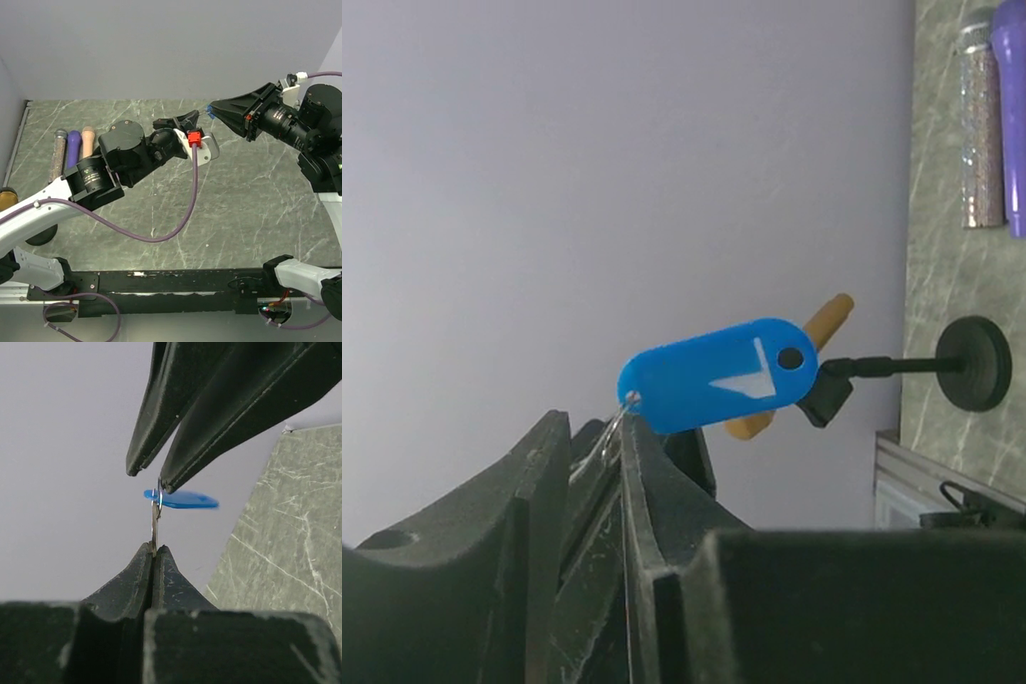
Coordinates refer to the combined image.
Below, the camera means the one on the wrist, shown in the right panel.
Query: the depth at the bright blue tag at (721, 375) in m?
Result: 0.159 metres.
Query: which way to nudge the arm for the bright blue tag at (721, 375), left or right
Result: Right.
